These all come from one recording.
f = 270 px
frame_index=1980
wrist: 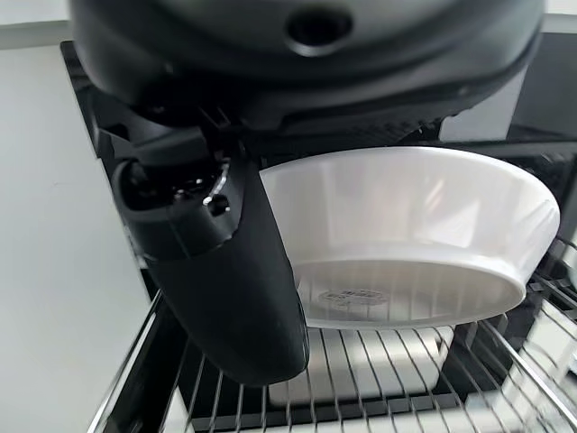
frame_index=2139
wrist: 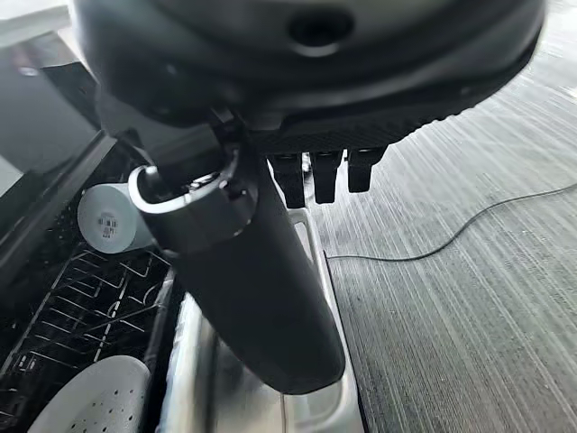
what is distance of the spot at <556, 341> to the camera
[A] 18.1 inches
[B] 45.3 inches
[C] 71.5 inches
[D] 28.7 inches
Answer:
A
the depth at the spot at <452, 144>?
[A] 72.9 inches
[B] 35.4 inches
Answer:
B
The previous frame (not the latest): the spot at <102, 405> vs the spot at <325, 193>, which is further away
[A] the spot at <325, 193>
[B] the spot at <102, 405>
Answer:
B
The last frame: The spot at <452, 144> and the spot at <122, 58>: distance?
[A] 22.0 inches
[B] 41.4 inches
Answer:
B
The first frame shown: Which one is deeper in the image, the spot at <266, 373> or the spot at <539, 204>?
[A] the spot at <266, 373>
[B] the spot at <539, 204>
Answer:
B
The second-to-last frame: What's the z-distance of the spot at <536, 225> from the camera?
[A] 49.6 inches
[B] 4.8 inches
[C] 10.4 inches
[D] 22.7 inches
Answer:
B
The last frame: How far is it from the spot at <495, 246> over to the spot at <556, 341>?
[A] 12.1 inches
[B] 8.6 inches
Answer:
B
